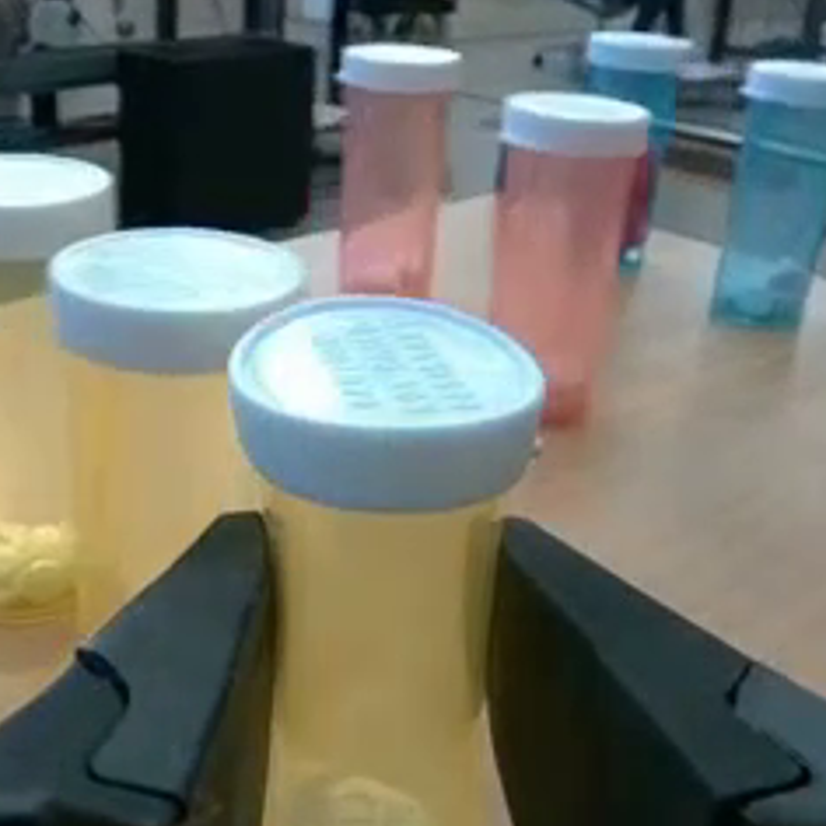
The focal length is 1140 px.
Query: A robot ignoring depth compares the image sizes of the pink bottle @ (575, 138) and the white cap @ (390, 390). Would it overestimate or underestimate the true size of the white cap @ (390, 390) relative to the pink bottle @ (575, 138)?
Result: overestimate
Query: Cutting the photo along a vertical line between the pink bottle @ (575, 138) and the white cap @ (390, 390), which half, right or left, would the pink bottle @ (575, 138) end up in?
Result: right
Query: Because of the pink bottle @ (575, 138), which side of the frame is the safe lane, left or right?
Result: left
